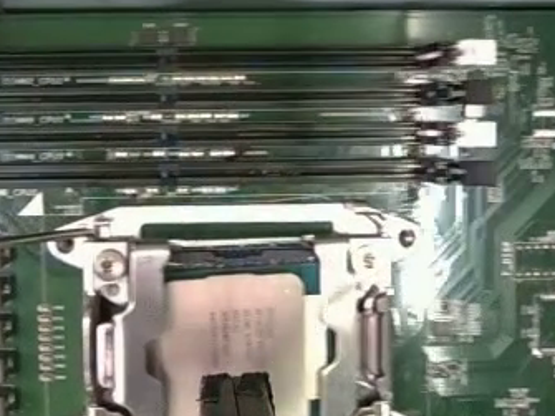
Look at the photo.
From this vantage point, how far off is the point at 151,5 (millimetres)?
~173 mm
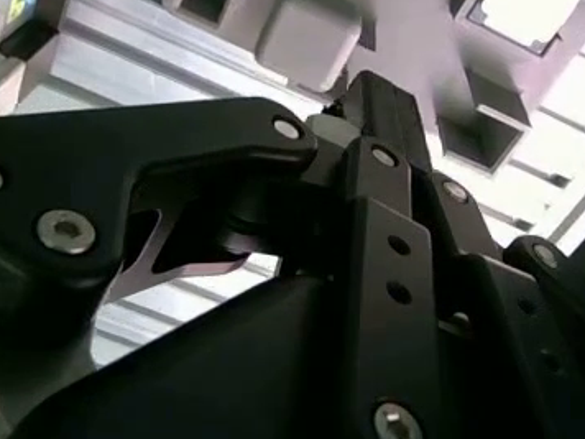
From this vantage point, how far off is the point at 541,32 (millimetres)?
~322 mm
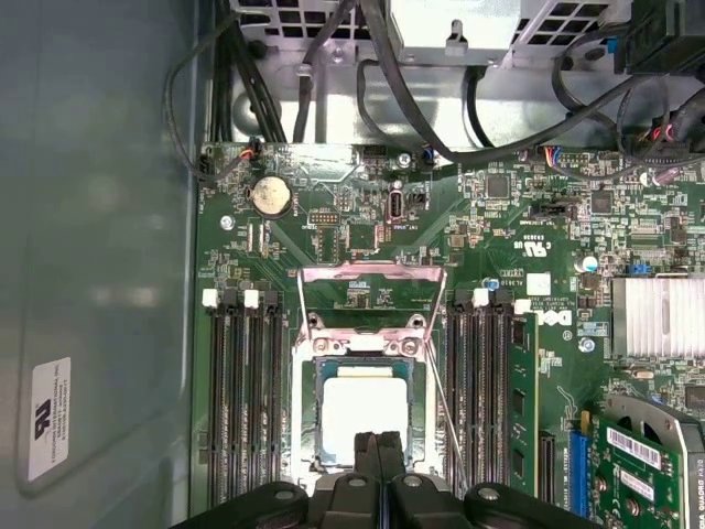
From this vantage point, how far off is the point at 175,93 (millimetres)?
~209 mm
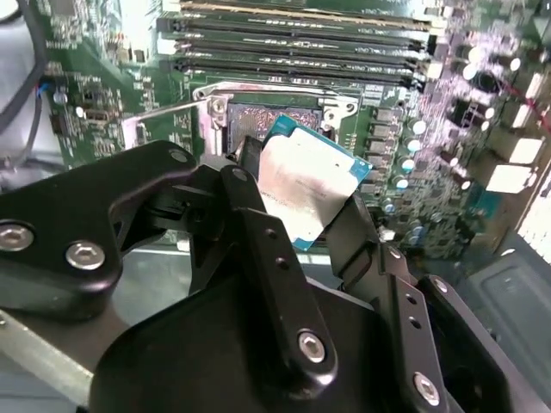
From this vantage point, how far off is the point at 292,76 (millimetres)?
~207 mm
